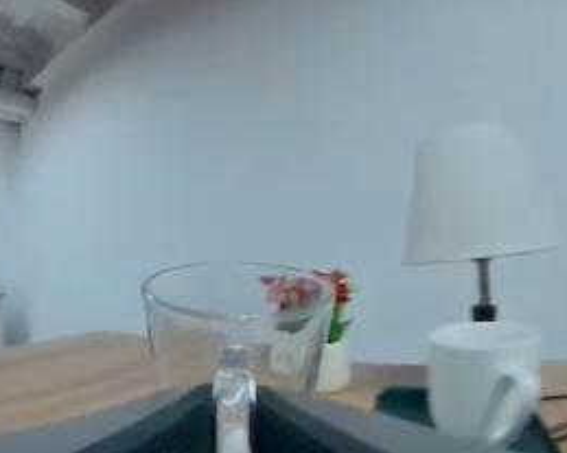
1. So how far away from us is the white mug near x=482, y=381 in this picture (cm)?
18.5 cm
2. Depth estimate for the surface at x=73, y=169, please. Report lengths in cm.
191.0 cm
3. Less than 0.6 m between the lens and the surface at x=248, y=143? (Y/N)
N
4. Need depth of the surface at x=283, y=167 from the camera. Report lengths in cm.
123.1 cm
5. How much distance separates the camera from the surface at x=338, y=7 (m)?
1.163 m
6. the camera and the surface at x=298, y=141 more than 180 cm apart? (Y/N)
N
